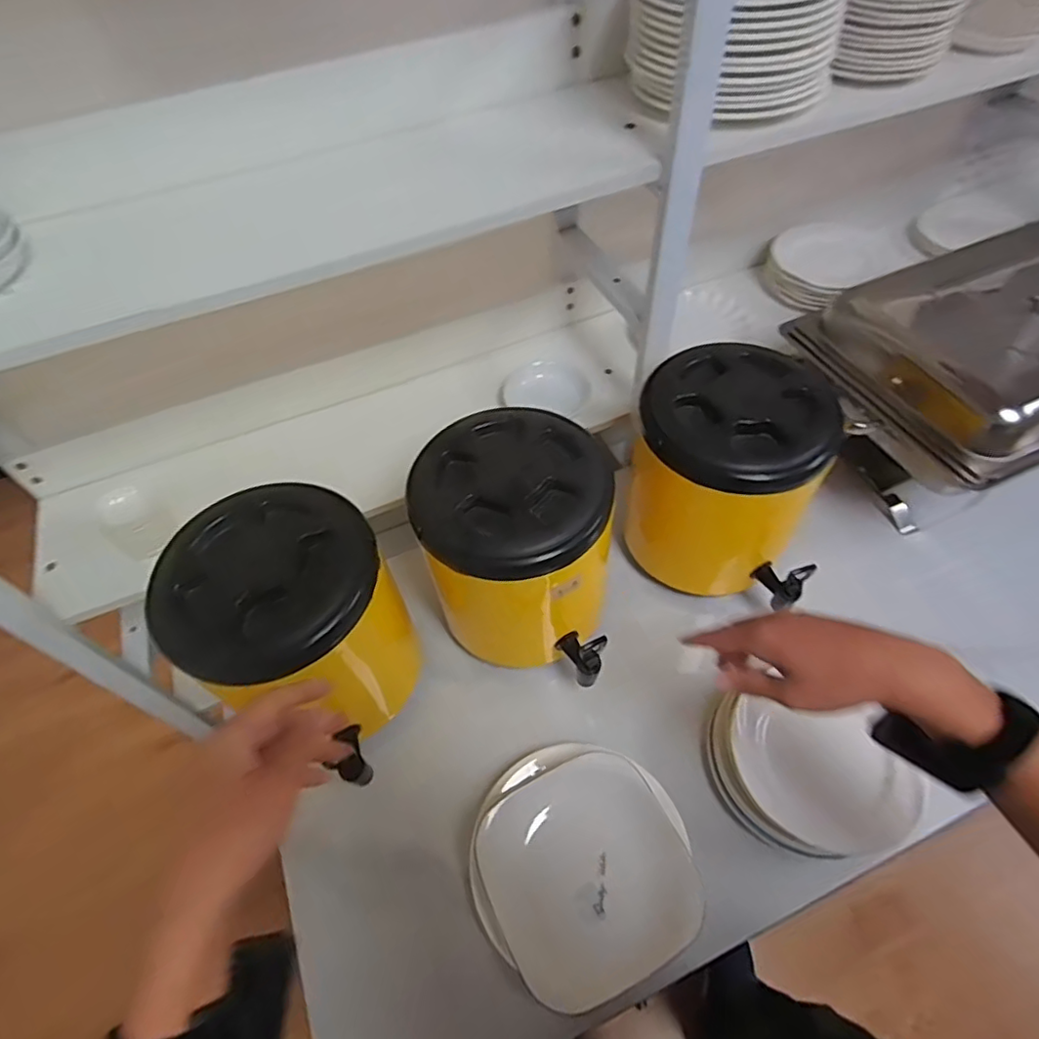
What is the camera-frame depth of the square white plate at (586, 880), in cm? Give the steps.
Opposite edges: (515, 763), (650, 977)
Physical size parallel to the image plane ≈ 25.8 cm
Apparent size = √((650 − 515)² + (977 − 763)²) = 253 px
Focal length ≈ 600 px
Depth = focal length × physical size / apparent size = 600 × 25.8 / 253 = 61.2 cm
